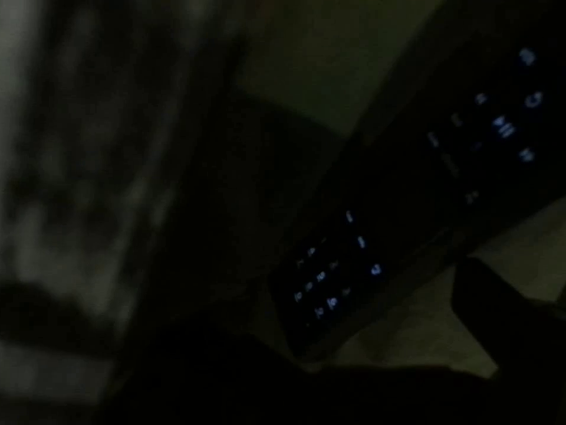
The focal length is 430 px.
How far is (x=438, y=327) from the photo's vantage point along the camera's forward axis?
7.34 inches

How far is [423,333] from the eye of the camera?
7.34 inches

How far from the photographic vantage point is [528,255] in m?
0.176

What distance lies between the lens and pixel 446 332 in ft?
0.619

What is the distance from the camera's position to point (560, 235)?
6.81 inches

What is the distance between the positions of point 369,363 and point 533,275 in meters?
0.075

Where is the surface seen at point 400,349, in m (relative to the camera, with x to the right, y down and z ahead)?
(0.050, 0.058, 0.187)

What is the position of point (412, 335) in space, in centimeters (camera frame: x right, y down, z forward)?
(5.4, 5.2, 18.6)

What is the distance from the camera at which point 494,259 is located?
177 mm

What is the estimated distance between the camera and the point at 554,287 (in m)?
0.189

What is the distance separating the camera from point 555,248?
176 millimetres

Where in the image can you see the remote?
(402, 194)
